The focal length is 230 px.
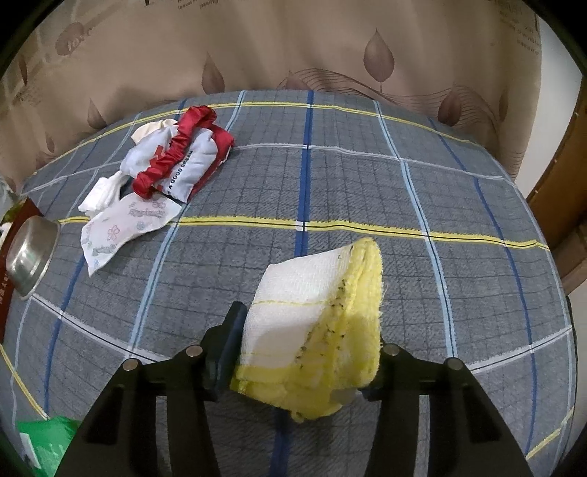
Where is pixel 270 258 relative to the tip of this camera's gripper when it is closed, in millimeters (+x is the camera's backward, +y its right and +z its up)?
(-21, -16, 31)

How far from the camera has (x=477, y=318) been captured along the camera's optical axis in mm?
119

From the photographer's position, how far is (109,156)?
0.817 feet

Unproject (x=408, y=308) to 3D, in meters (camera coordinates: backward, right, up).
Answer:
(-0.129, 0.074, -0.038)

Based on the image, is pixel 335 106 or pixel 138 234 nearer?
pixel 138 234

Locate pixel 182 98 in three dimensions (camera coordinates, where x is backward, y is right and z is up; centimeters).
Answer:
(-29.5, -19.4, 26.6)

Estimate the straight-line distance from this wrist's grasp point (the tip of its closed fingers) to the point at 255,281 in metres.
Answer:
0.032

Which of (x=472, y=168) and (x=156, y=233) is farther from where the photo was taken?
(x=472, y=168)

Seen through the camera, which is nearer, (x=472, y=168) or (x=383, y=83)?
(x=472, y=168)

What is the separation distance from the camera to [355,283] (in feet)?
0.271

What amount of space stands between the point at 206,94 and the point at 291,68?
149mm

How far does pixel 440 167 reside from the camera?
214mm

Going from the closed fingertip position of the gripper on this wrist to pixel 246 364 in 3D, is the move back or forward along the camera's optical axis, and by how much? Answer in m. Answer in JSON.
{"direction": "back", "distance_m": 0.051}

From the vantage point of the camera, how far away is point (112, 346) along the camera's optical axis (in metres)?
0.109

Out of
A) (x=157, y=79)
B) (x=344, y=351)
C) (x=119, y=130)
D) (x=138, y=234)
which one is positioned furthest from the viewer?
(x=119, y=130)

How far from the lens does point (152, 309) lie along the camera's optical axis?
0.421 ft

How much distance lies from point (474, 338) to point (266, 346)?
14.4 cm

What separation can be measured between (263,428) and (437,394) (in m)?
0.088

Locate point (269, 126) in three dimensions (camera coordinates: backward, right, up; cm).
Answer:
(-25.1, -3.0, 15.3)

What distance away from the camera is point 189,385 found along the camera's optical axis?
0.187 feet

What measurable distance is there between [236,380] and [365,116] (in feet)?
1.088

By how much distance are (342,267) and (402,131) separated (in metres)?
0.273

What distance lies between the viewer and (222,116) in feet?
0.883

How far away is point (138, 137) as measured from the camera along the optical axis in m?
0.200

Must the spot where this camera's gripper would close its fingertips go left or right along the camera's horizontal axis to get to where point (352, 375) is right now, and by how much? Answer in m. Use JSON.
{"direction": "right", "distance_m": 0.019}

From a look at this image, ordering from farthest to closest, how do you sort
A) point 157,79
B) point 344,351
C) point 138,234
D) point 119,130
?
1. point 119,130
2. point 157,79
3. point 138,234
4. point 344,351

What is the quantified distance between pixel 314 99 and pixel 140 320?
1.116 feet
